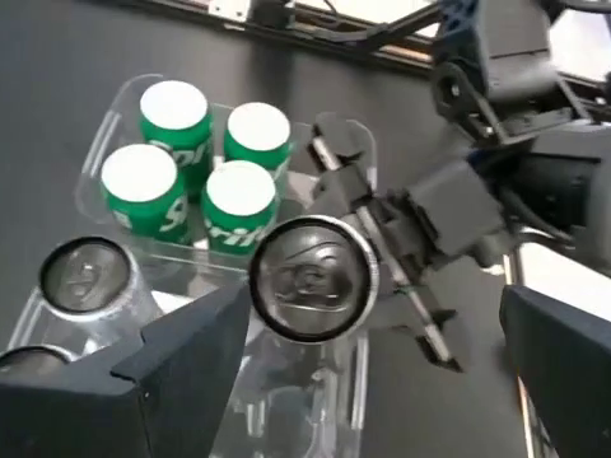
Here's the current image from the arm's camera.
the spot at pixel (330,323) camera depth (cm): 18.6
more distant of the spot at pixel (518,68) / the spot at pixel (536,327): spot at pixel (518,68)
closer to camera (the spot at pixel (517,197) vs the spot at pixel (158,103)): spot at pixel (517,197)
line length the spot at pixel (517,197) to the spot at pixel (158,103) (cm): 31.4
the spot at pixel (536,327) to the spot at pixel (15,218) straight line (cm): 50.9
the spot at pixel (514,33) z-depth (cm): 24.0
depth at the spot at pixel (15,218) (cm): 45.3
spatial distance the spot at pixel (514,33) to the spot at pixel (330,323) (cm): 20.6
